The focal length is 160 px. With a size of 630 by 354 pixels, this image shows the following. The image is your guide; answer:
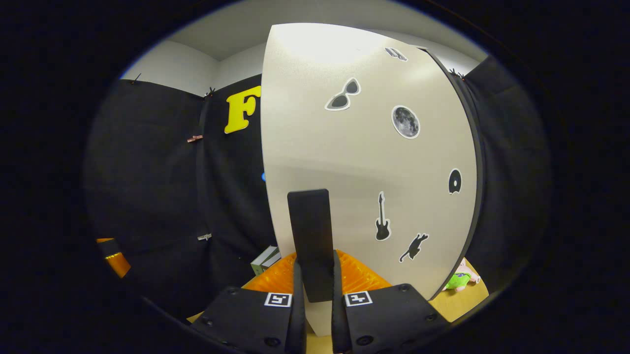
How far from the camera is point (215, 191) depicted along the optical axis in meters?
0.740

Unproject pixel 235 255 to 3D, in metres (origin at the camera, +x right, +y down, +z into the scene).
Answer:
(-0.497, 0.522, 0.771)

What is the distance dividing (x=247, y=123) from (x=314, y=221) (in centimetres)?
79.0

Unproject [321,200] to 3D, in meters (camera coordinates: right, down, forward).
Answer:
(0.005, 0.019, 0.132)

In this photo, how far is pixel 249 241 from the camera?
776 mm

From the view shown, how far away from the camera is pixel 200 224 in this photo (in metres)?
0.732

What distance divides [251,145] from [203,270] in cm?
100.8

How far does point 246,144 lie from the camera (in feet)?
2.427

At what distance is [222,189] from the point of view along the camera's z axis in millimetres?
744

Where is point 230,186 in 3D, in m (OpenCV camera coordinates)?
(-0.453, 0.035, 0.748)

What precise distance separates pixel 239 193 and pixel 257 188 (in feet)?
0.354

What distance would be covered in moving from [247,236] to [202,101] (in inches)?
39.49

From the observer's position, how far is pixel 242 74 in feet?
2.317

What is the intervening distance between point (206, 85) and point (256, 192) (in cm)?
92.7

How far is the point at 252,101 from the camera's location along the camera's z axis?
0.704 m

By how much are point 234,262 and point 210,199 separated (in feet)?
1.563

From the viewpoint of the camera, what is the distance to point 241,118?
2.332 feet

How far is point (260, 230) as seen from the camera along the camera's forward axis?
77.6 centimetres
